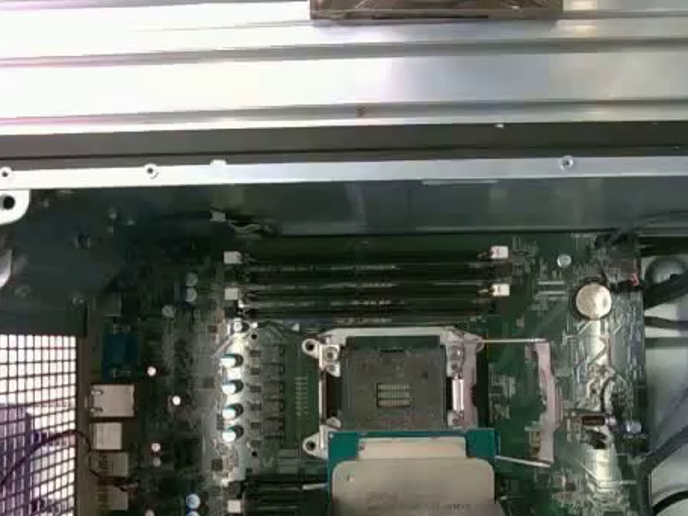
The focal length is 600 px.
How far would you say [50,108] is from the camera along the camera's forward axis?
0.394m

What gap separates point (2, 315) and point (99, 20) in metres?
0.231

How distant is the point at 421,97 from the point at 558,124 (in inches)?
7.55

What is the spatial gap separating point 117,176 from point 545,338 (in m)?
0.239

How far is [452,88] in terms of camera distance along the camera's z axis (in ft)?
1.242

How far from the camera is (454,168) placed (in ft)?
0.652

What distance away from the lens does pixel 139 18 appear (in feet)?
1.320

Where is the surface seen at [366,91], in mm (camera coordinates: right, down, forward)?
(15, -104, 383)

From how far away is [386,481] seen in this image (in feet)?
0.513

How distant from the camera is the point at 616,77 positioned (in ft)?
1.210

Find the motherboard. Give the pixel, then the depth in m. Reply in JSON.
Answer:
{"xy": [168, 376], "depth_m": 0.345}

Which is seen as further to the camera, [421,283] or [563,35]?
[563,35]

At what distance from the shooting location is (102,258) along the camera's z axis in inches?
11.42

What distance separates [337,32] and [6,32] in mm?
211

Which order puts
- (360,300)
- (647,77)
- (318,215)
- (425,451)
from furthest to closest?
(647,77) > (360,300) > (318,215) > (425,451)

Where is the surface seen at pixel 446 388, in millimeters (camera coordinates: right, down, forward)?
(57, 73, 329)

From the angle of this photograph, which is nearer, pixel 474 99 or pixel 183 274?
pixel 183 274

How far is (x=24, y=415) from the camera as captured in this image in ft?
0.877
